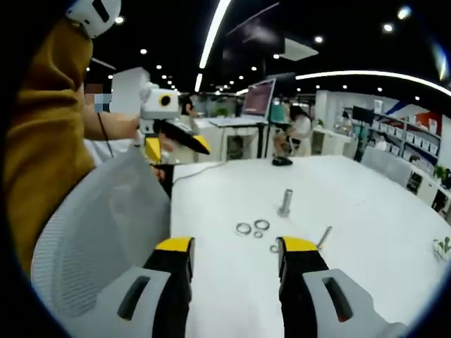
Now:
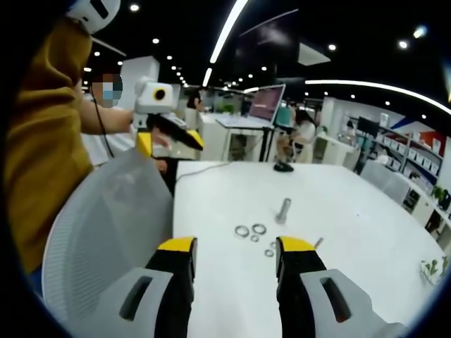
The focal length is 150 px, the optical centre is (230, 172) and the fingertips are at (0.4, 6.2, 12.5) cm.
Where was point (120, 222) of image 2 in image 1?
[118, 224]
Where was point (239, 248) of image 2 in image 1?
[242, 245]
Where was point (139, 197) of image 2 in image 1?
[135, 199]
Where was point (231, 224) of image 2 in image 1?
[232, 222]
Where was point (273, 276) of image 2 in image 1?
[276, 275]
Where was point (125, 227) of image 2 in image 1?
[122, 228]
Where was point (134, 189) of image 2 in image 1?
[131, 191]
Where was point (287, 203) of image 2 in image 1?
[289, 194]
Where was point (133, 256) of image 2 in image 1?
[132, 257]
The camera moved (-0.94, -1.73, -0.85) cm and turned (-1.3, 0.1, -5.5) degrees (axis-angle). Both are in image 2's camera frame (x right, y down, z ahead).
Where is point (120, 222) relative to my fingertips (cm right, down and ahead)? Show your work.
In image 1: (118, 224)
Lens distortion: too large to triangulate
Depth by eye ≈ 19.5 cm
Right of the camera ≈ -18.8 cm
Down from the camera ≈ 8.7 cm
Offset = (right, down, depth) - fingertips = (-18.8, 8.7, 19.5) - (0.4, 6.2, 12.5) = (-19.2, 2.5, 7.0) cm
Between the fingers? no
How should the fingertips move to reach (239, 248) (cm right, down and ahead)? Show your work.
In image 1: (242, 245)
Lens distortion: small
With the camera's turn undone = (242, 245) rotated by (1.3, -0.1, 5.5) degrees = (235, 242)
Disparity in y = 242 - 248 = -6 px, too small to triangulate
Depth by eye ≈ 26.8 cm
Right of the camera ≈ 1.9 cm
Down from the camera ≈ 15.2 cm
Offset = (right, down, depth) - fingertips = (1.9, 15.2, 26.8) - (0.4, 6.2, 12.5) = (1.5, 9.0, 14.3) cm
Between the fingers? no
